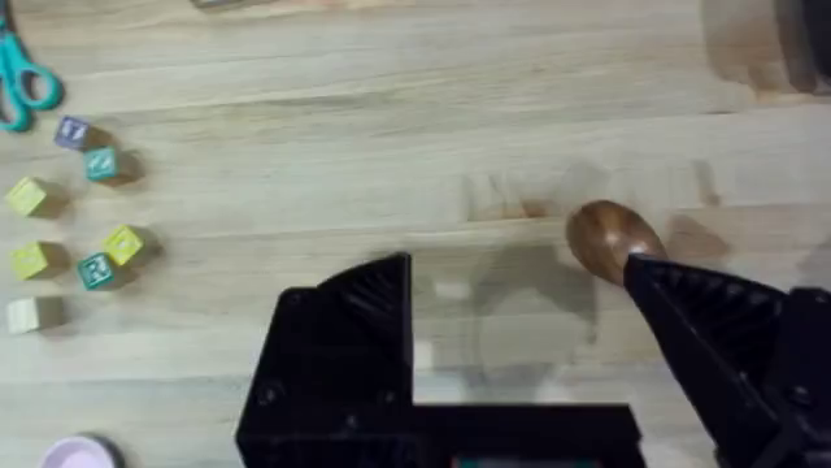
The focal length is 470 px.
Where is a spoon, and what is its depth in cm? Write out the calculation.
Position in the image: (610, 241)
Endpoints: (579, 262), (643, 219)
Span in pixels = √((643 - 579)² + (262 - 219)²) = 77 px
True span ≈ 7.0 cm
Depth = focal length · true span / span in pixels = 470 · 7.0 / 77 = 42.7 cm
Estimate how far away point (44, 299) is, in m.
0.47
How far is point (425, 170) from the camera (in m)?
0.47
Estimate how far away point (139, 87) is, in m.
0.51
